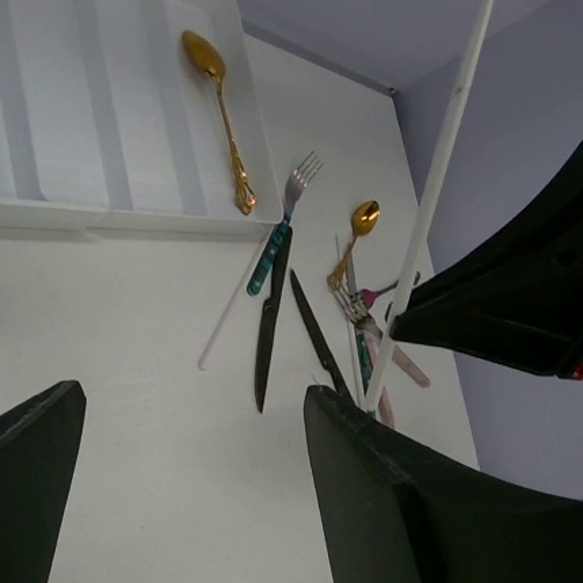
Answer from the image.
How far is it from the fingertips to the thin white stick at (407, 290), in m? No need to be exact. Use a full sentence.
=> Measured at the fingertips, my distance to the thin white stick at (407, 290) is 0.15 meters.
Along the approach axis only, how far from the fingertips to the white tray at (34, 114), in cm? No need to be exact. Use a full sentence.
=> Counting only the direction the gripper points, the white tray at (34, 114) is ahead of the jaw tips by 31 centimeters.
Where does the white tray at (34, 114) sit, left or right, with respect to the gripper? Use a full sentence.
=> Compared with the jaws, the white tray at (34, 114) is off to the left.
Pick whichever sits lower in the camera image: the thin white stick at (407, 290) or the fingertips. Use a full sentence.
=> The fingertips are lower in the camera image.
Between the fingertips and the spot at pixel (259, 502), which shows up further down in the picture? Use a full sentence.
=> The spot at pixel (259, 502) is further down in the picture.
